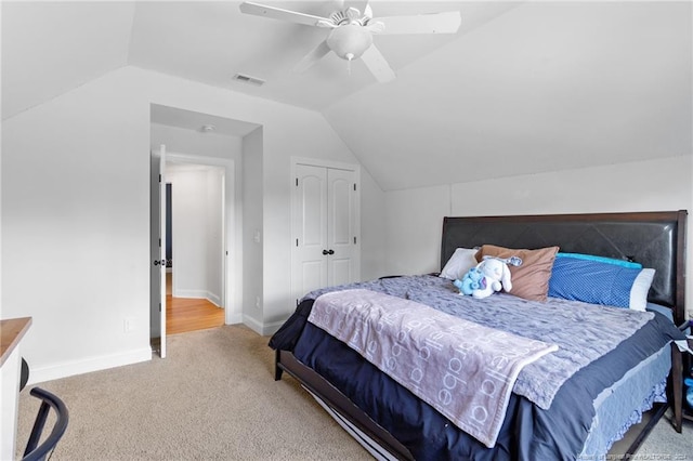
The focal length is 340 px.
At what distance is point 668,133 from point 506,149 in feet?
3.78

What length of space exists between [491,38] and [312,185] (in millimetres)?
2529

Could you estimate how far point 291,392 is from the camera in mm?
2602

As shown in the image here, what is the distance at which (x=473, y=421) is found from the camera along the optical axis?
4.48 ft

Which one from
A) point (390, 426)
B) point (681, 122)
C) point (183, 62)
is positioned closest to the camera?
point (390, 426)

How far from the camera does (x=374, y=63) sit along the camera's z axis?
2.25 meters

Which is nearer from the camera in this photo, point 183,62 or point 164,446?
point 164,446

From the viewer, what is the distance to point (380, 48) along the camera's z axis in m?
2.71

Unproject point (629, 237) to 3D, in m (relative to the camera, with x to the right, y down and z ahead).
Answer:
(2.23, 0.06, 2.71)

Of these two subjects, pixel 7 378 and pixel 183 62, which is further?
pixel 183 62

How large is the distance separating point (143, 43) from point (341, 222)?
2.82 m

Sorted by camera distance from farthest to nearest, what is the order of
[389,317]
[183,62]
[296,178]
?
[296,178] → [183,62] → [389,317]

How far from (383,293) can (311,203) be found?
2.02 m

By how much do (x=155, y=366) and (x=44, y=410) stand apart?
2352 millimetres

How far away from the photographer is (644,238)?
2.63 metres

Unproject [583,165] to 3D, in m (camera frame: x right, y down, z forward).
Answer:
(2.09, -0.58, 3.02)

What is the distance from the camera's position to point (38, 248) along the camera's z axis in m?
2.76

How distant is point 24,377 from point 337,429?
6.33 feet

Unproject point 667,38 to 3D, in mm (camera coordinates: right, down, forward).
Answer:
(1845, -1104, 1970)

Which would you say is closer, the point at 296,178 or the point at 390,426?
the point at 390,426

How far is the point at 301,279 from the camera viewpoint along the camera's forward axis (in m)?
4.24

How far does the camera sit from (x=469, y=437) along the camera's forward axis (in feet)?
4.48

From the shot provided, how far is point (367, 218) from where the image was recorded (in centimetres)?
491
